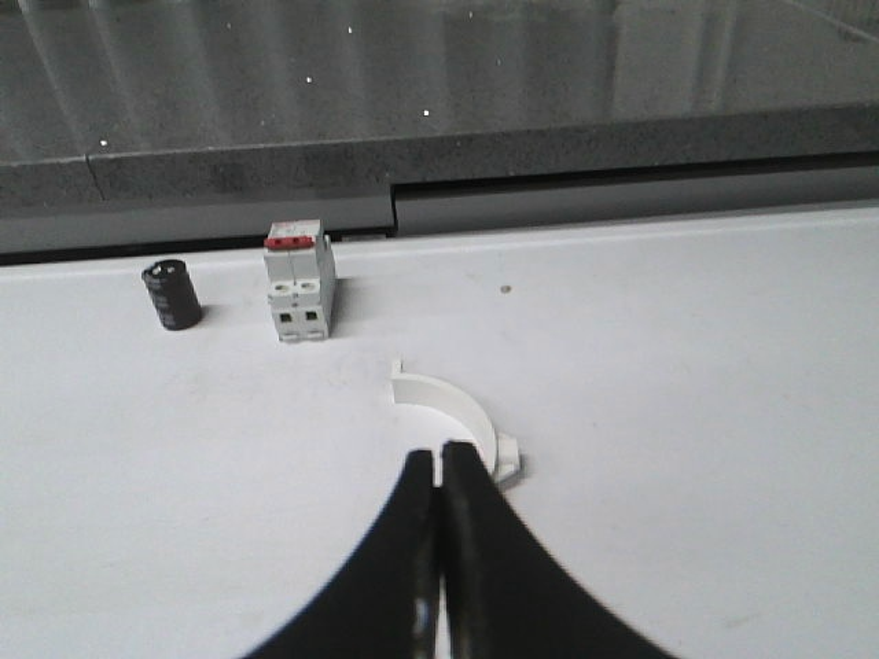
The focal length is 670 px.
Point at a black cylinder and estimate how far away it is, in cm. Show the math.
Location: (166, 278)
Edges: (159, 261), (187, 326)
Size in the image = √((187 − 159)² + (326 − 261)²) = 71 px
Real size ≈ 5.1 cm
Depth = focal length × real size / size in the image = 670 × 5.1 / 71 = 48.1 cm
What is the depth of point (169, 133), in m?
0.553
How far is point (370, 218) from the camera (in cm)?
58.1
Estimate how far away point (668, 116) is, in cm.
52.5
